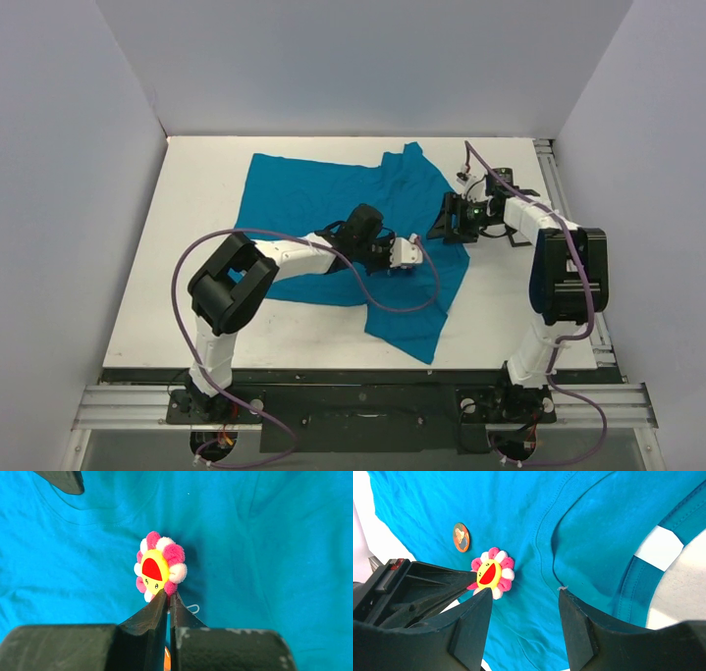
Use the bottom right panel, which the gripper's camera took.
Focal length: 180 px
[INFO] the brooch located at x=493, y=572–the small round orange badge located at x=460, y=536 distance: 9.0 cm.
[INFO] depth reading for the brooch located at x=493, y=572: 21.9 cm.
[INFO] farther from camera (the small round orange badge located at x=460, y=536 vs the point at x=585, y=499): The small round orange badge located at x=460, y=536.
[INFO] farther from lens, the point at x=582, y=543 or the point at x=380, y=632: The point at x=582, y=543.
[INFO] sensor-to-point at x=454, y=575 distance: 23.2 cm.
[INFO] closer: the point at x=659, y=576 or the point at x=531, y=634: The point at x=659, y=576.
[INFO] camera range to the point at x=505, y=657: 30.6 cm.
